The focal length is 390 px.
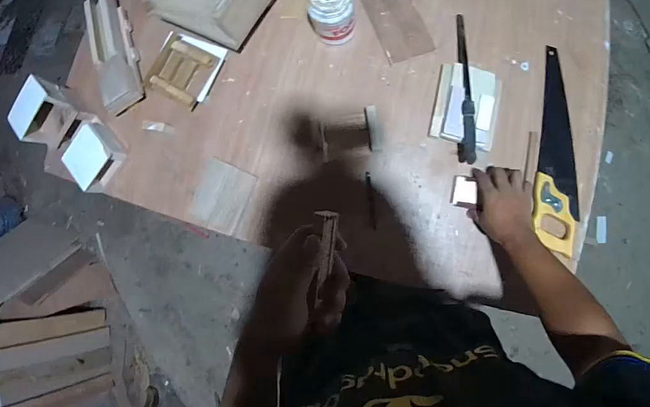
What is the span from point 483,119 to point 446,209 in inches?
6.93

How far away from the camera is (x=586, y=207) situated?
25.68 inches

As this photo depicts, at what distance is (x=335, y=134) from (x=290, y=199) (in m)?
0.149

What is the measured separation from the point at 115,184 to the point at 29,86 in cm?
28.8

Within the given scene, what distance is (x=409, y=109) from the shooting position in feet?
2.265

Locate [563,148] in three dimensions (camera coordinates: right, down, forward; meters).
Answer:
(0.464, -0.107, 0.653)

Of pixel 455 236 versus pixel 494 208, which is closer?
pixel 494 208

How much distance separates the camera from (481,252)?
675 mm

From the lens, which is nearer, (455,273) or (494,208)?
(494,208)

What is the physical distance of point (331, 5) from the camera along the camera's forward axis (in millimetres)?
586

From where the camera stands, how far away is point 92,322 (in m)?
1.472

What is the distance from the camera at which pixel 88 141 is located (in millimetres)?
683

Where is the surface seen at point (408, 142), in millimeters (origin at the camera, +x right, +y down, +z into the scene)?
(151, -109, 689)

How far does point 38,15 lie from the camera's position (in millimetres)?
1760

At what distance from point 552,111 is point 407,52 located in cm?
31.0

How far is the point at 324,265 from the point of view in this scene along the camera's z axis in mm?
351

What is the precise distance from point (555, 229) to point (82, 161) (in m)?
0.940

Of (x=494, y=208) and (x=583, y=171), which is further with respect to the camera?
(x=583, y=171)

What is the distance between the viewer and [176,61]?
701 mm

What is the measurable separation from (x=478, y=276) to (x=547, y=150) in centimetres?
27.7

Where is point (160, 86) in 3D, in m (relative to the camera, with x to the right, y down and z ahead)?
(-0.328, -0.229, 0.702)
